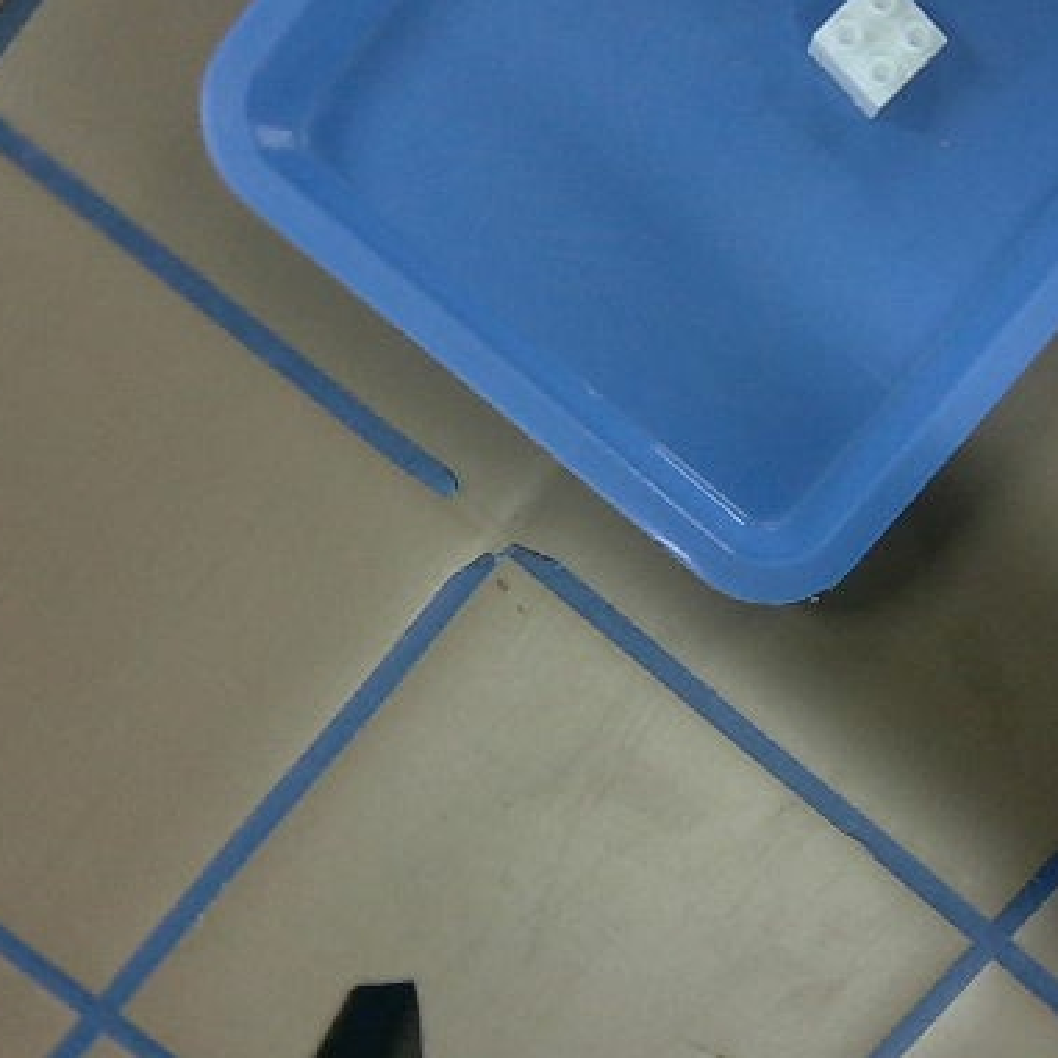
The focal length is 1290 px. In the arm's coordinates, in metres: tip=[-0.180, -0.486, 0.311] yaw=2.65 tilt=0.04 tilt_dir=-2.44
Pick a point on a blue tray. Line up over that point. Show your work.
Blue tray: at (520, 90)
Going straight down, the gripper lands at: (747, 625)
Offset right in the image: about -0.077 m
Offset up in the image: about 0.192 m
Image right, in the arm's axes = (cos(yaw), sin(yaw)) = (cos(2.65), sin(2.65)) = (-0.882, 0.472)
Image up, in the arm's axes = (-sin(yaw), cos(yaw)) = (-0.472, -0.882)
Move = offset right * image right + offset up * image up = -0.077 * (-0.882, 0.472) + 0.192 * (-0.472, -0.882) = (-0.023, -0.206) m
Goal = tip + move = (-0.180, -0.486) + (-0.023, -0.206) = (-0.203, -0.692) m
Distance to move = sqrt((-0.023)^2 + (-0.206)^2) = 0.207 m
Lined up already (within 0.02 m)? 0.207 >= 0.02, so no
